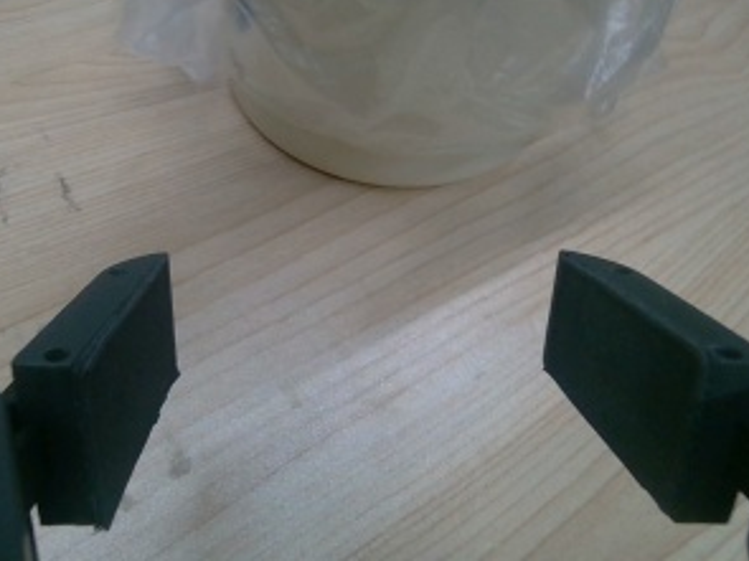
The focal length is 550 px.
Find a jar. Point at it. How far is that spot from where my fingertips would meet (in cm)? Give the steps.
Where the fingertips would meet: at (351, 293), depth ≈ 11.4 cm
Jar: at (402, 105), depth ≈ 15.4 cm
Forward = object depth - fingertip depth = 15.4 - 11.4 = 4.0 cm
Right of the fingertips ≈ 1.8 cm
Down from the fingertips ≈ -5.0 cm
Straight-line distance = sqrt(forward^2 + right^2 + down^2) = sqrt(4.0^2 + 1.8^2 + (-5.0)^2) = 6.7 cm
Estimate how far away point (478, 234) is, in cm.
19.1
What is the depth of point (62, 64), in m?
0.225
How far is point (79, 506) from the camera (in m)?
0.071
